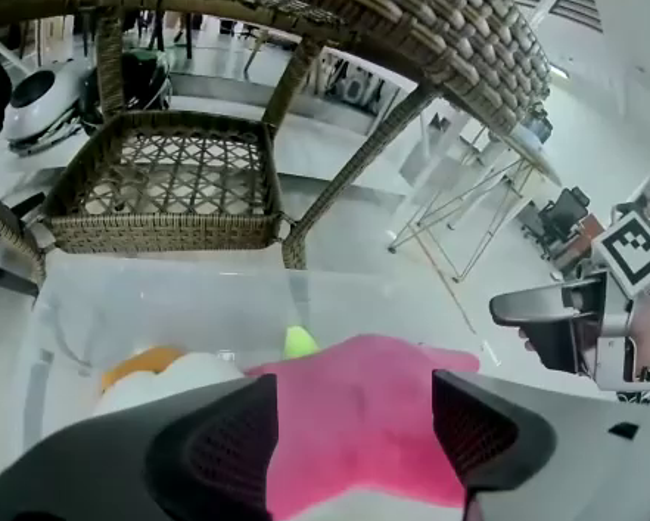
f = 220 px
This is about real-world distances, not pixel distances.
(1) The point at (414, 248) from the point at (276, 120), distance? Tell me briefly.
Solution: roughly 86.1 centimeters
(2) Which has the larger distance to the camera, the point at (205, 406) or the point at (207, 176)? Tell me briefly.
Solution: the point at (207, 176)
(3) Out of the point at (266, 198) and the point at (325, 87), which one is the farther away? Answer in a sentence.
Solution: That would be the point at (325, 87).
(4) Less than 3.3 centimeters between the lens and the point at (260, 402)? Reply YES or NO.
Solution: NO
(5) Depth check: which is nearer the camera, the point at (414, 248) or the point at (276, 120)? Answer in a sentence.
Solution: The point at (276, 120) is in front.
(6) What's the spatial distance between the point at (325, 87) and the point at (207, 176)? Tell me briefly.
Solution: ~136.4 centimeters
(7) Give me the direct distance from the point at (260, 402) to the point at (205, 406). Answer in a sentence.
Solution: It comes to 2.4 centimeters.
